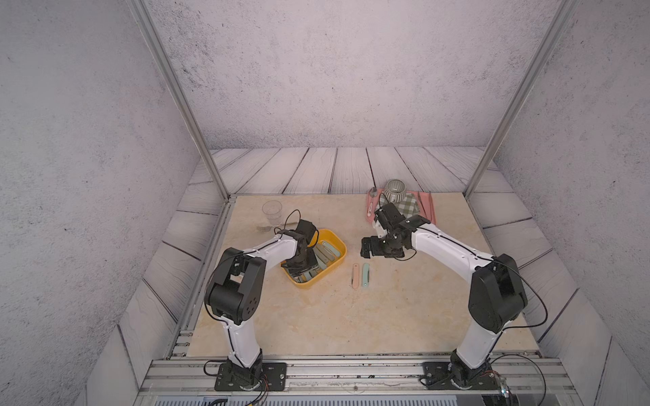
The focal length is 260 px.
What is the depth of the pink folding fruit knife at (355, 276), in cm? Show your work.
Endpoints: (355, 263), (355, 289)
Real size ≈ 9.7 cm
Apparent size = 289 - 263 = 26 px
Distance from the camera = focal length · real size / apparent size = 260 · 9.7 / 26 = 97.0 cm
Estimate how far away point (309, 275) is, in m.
0.94
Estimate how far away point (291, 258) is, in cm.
69.5
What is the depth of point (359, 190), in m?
1.26
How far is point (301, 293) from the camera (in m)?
0.92
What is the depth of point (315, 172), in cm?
117.7
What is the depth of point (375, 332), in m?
0.83
